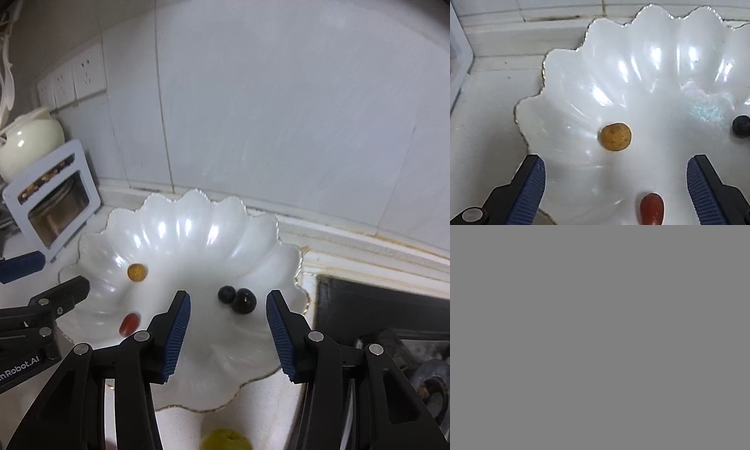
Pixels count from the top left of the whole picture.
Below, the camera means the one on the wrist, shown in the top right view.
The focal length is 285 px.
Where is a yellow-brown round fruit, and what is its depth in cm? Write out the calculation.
Position in the image: (615, 136)
Edges: (597, 137), (631, 137)
Span in the image = 631 - 597 = 34 px
Actual span ≈ 3.0 cm
Distance = focal length * actual span / span in the image = 285 * 3.0 / 34 = 25.1 cm
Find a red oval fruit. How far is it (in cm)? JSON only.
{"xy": [652, 211], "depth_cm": 20.4}
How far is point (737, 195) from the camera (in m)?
0.083
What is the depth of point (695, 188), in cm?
10.4
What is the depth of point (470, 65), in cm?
34.3
